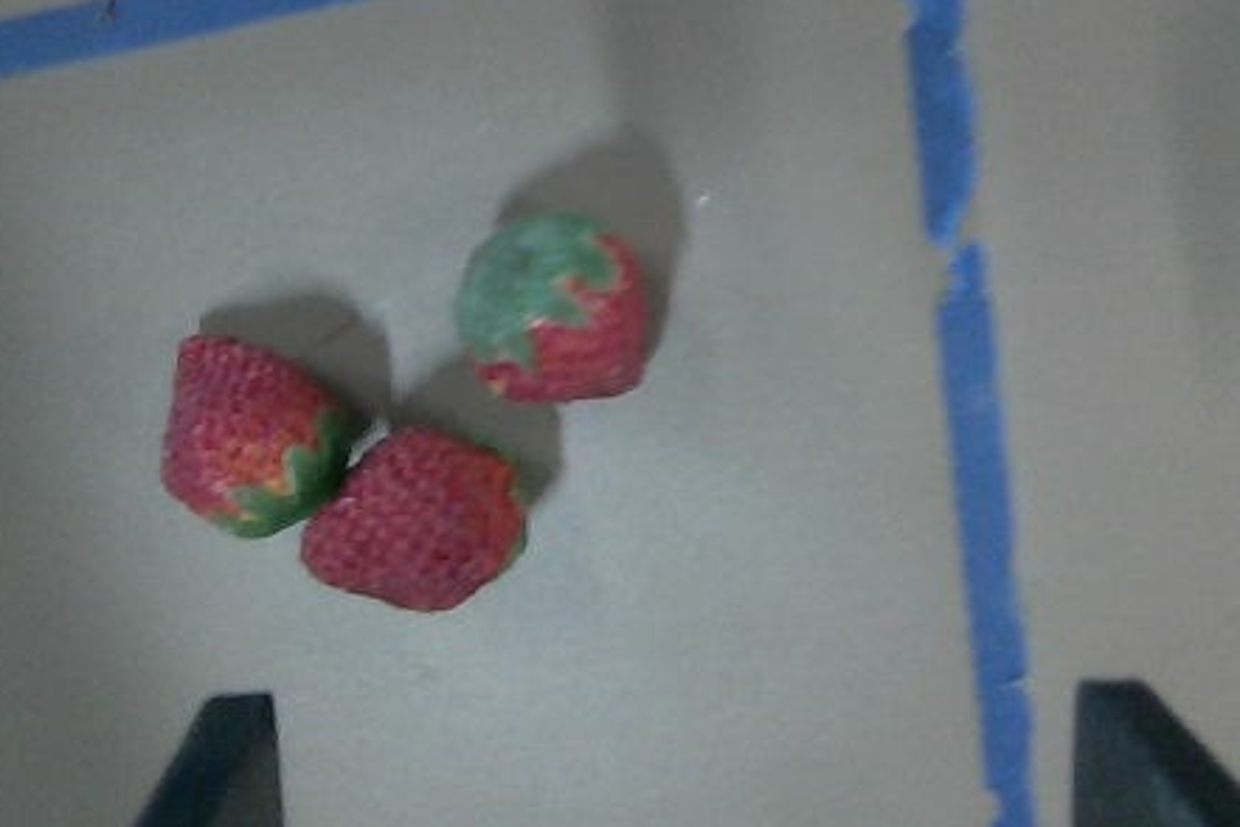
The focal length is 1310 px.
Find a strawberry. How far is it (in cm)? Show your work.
Position in the image: (425, 524)
Endpoints: (341, 494), (517, 553)
Apparent size = sqrt((517 - 341)**2 + (553 - 494)**2) = 186 px
Physical size ~ 3.2 cm
Depth = focal length * physical size / apparent size = 1310 * 3.2 / 186 = 22.5 cm
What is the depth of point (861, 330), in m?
0.224
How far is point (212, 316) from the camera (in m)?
0.242
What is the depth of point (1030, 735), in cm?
24.0
